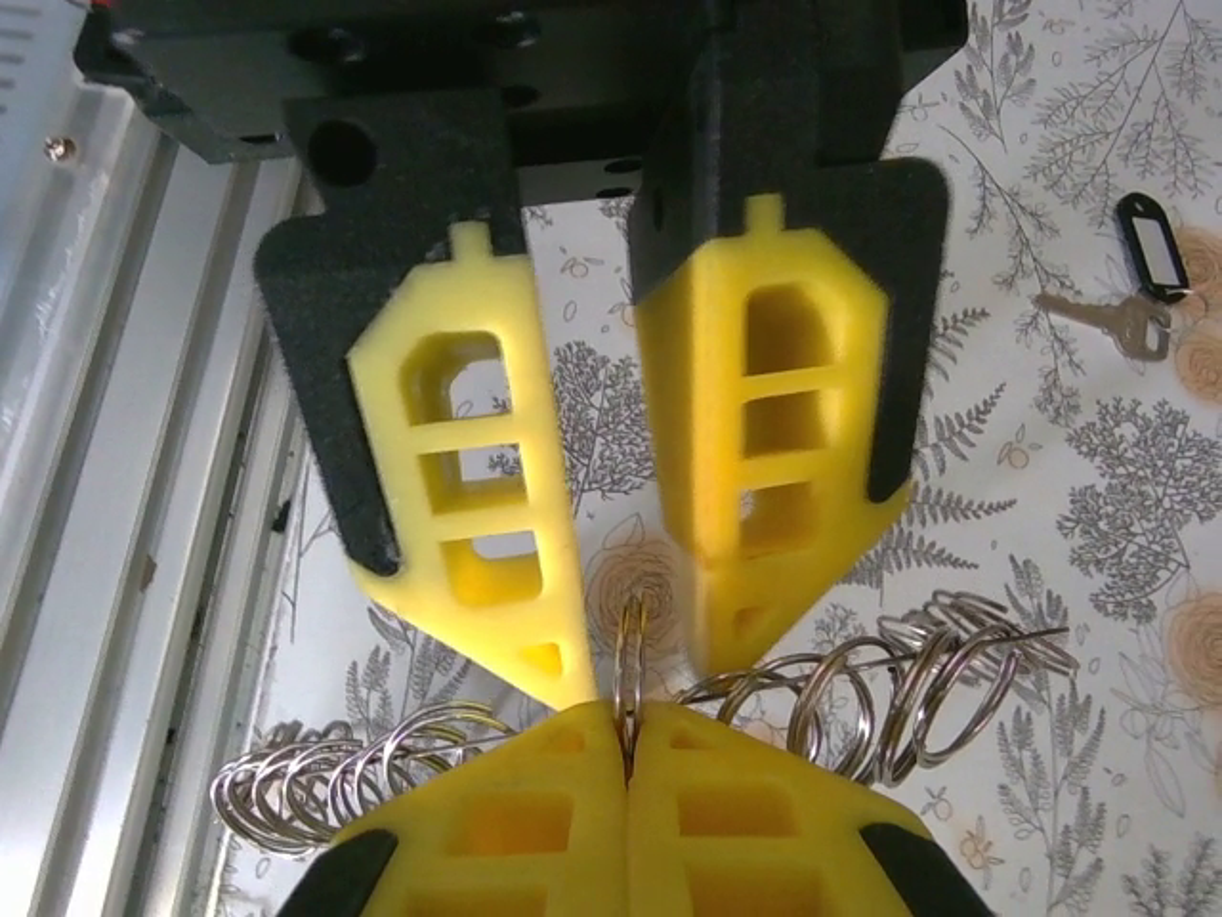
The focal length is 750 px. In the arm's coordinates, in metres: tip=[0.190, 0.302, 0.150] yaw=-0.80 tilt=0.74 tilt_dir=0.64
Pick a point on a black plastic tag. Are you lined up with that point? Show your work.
Black plastic tag: pixel (1152, 247)
Going straight down, the gripper lands at: (570, 709)
Offset right in the picture ≈ 0.225 m
Offset up in the picture ≈ 0.165 m
Picture right, in the arm's axes = (cos(yaw), sin(yaw)) = (cos(-0.80), sin(-0.80)) = (0.697, -0.717)
Picture up, in the arm's axes = (-sin(yaw), cos(yaw)) = (0.717, 0.697)
Move = offset right · picture right + offset up · picture up = 0.225 · (0.697, -0.717) + 0.165 · (0.717, 0.697) = (0.275, -0.046) m
New position = tip + move = (0.190, 0.302) + (0.275, -0.046) = (0.465, 0.256) m
Distance to move = √(0.275² + (-0.046)²) = 0.279 m
Lined up (within 0.02 m)? 0.279 ≥ 0.02, so no
